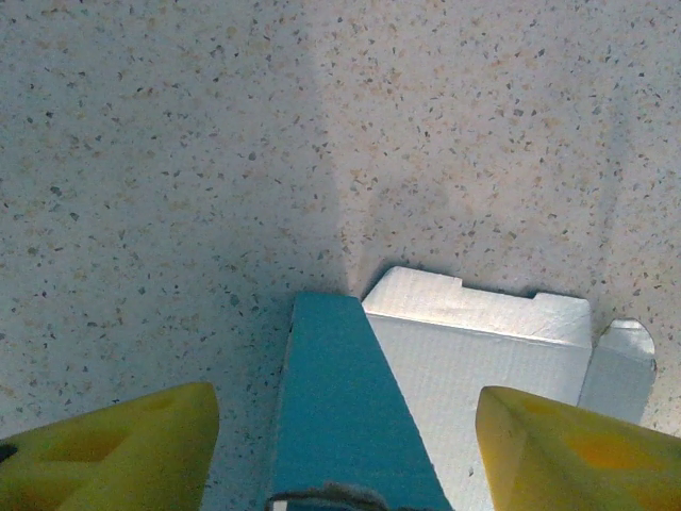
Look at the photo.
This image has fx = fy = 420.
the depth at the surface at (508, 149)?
0.191 m

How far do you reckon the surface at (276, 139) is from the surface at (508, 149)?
0.106 m

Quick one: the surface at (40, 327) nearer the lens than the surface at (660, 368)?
yes

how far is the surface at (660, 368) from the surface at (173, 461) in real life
0.253 m

